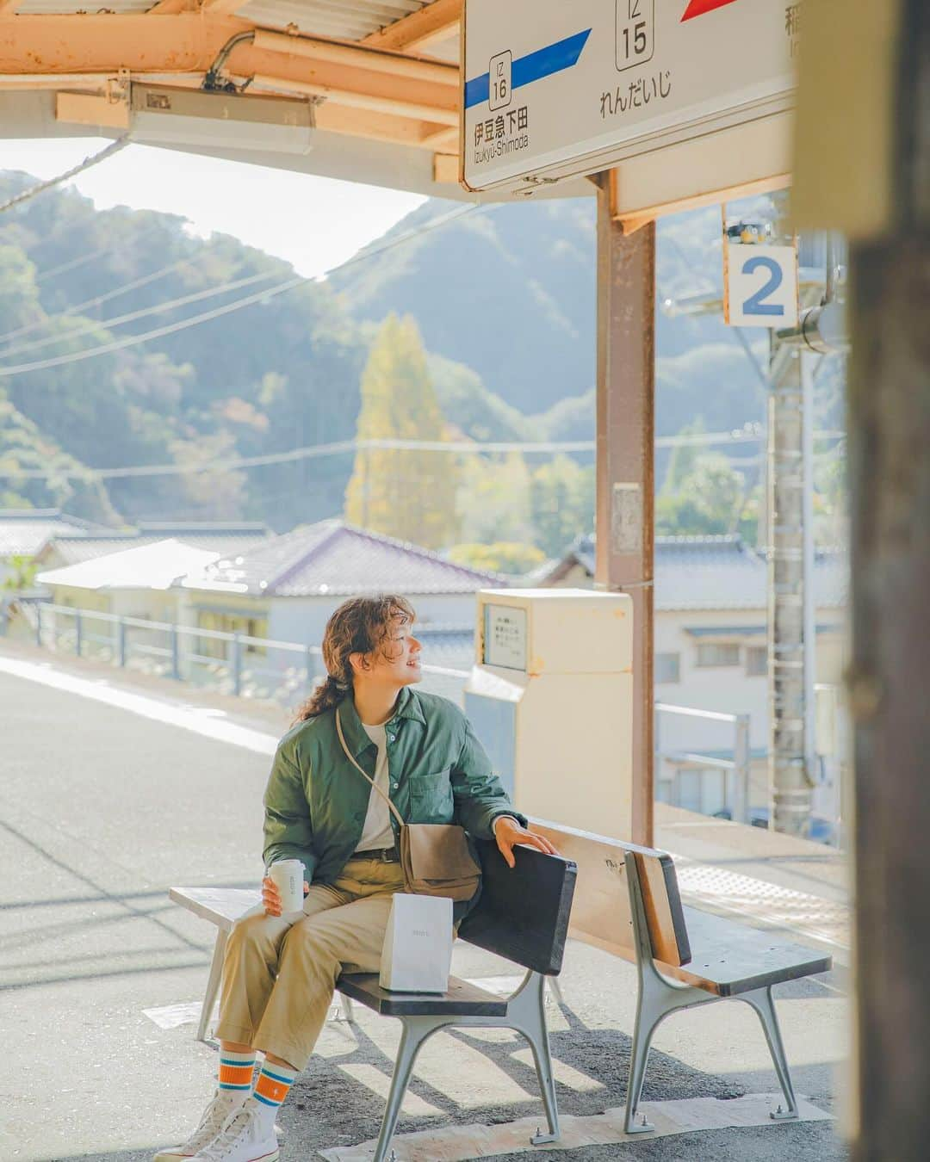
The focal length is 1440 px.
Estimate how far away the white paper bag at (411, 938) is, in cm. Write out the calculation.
Edges: (416, 894), (416, 994)
Real size ≈ 22.5 cm
Apparent size = 994 - 894 = 100 px
Depth = focal length * real size / apparent size = 1440 * 22.5 / 100 = 324.0 cm
